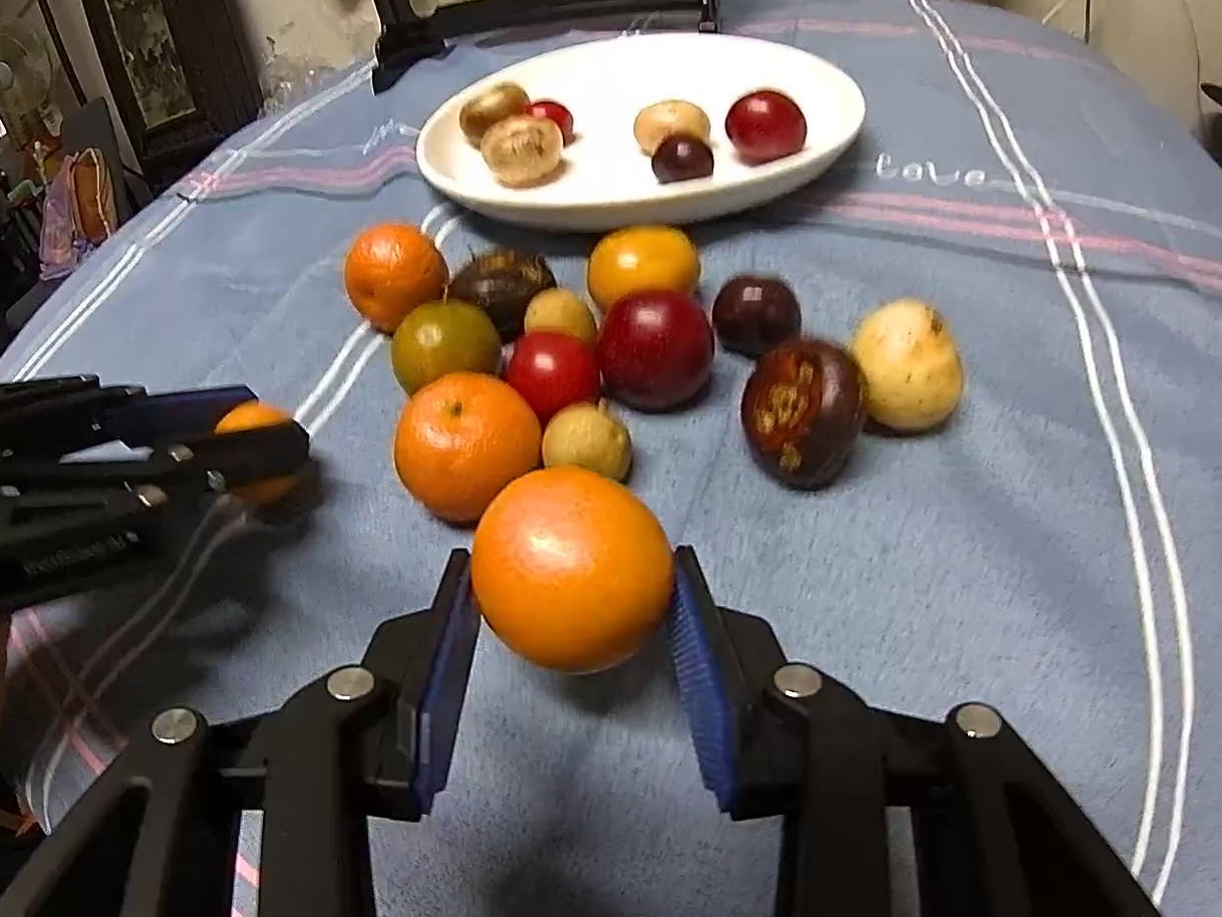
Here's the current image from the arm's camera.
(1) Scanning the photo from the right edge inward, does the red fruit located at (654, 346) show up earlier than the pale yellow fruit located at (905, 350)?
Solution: No
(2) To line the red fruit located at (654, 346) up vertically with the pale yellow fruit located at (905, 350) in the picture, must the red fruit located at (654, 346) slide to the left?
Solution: No
